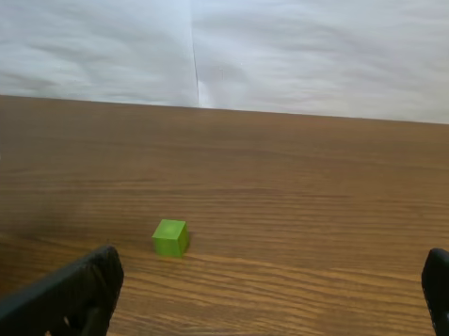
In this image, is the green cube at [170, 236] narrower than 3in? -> yes
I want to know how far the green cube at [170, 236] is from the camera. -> ~0.308m
